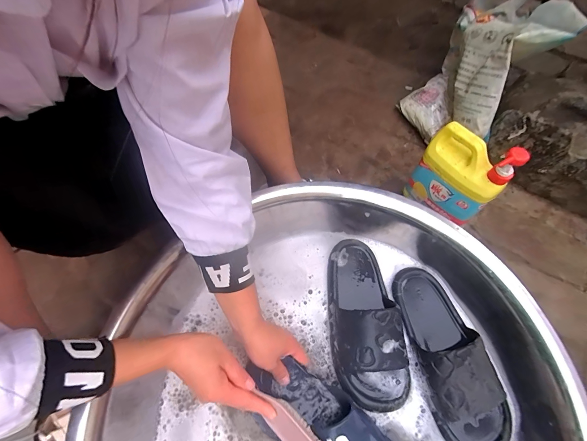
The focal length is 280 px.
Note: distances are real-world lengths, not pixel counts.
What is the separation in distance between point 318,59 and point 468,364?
95.7 cm

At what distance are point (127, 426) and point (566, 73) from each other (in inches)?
43.48

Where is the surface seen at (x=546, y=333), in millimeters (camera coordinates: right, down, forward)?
(337, 149, 372)

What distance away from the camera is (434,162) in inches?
20.55

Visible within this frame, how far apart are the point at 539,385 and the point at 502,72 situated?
0.542 metres

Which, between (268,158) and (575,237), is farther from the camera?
(575,237)

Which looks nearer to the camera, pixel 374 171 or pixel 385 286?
pixel 385 286

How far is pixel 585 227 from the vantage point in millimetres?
625

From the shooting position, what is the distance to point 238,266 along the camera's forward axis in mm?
387

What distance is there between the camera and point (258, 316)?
1.363ft

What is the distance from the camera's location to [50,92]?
0.252m

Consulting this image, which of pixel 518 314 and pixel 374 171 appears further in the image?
pixel 374 171

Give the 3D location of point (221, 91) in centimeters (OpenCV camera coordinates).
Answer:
(-7.0, -12.7, 27.9)

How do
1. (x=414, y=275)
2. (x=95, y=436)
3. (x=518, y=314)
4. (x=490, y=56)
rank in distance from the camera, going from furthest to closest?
(x=490, y=56) → (x=414, y=275) → (x=518, y=314) → (x=95, y=436)

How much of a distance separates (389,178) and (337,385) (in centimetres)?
48.1

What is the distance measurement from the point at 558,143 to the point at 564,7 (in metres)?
0.264

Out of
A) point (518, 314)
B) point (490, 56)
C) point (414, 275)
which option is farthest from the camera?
point (490, 56)

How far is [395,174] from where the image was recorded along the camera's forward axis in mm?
716

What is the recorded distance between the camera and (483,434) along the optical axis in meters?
0.383

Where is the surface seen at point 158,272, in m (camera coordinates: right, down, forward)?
(-0.203, 0.077, 0.439)

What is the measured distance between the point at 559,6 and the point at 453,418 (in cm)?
79.0

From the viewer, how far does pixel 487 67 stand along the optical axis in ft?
1.861

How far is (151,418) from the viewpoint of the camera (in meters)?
0.435
